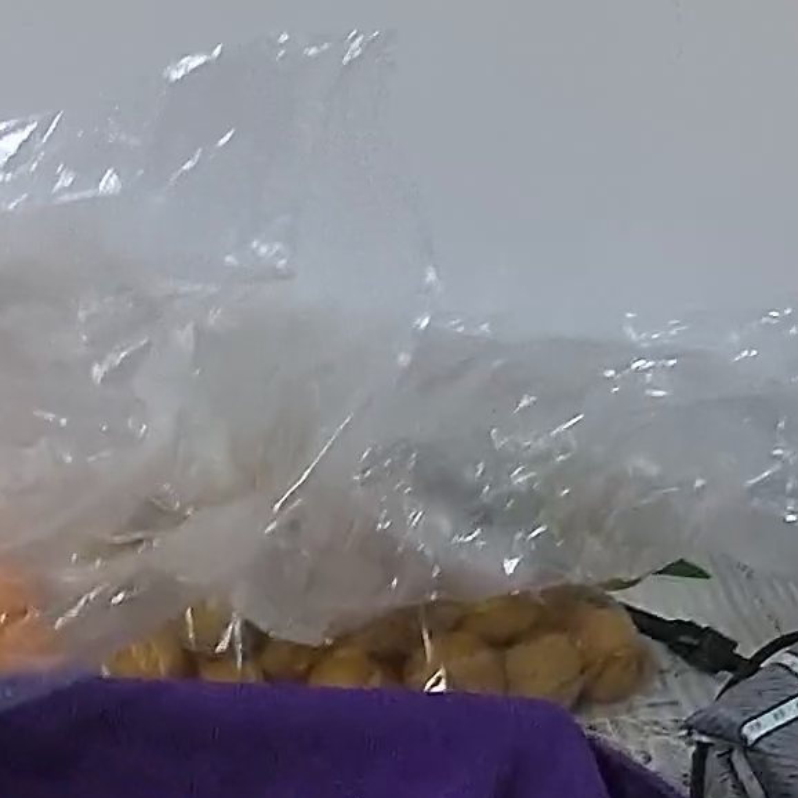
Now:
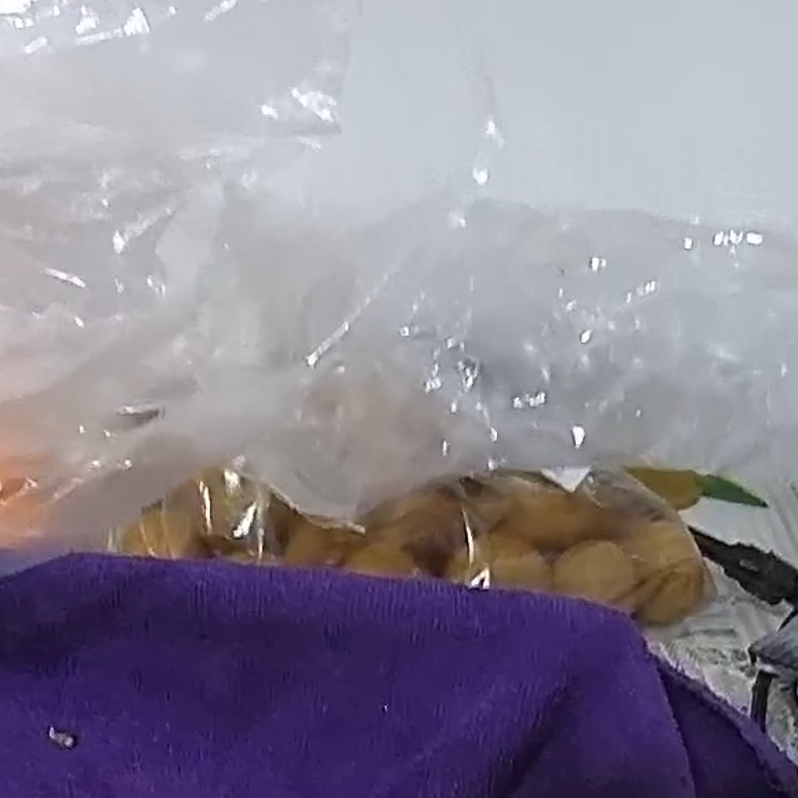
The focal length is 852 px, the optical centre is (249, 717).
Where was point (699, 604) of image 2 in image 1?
[641, 681]
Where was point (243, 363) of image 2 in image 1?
[217, 485]
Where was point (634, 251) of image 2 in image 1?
[560, 383]
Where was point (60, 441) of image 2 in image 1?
[55, 569]
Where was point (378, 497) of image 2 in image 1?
[342, 621]
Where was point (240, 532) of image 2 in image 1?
[221, 647]
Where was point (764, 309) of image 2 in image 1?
[678, 427]
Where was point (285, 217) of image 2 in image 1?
[249, 358]
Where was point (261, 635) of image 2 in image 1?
[244, 746]
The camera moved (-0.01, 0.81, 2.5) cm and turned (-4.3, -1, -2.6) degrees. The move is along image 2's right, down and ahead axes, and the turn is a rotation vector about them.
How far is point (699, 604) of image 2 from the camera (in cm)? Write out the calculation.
Same point in image 1: (641, 681)
Lens distortion: too large to triangulate
Estimated depth: about 20.3 cm
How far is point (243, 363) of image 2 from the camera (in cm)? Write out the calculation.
Same point in image 1: (217, 485)
Lens distortion: too large to triangulate
Estimated depth: about 17.0 cm
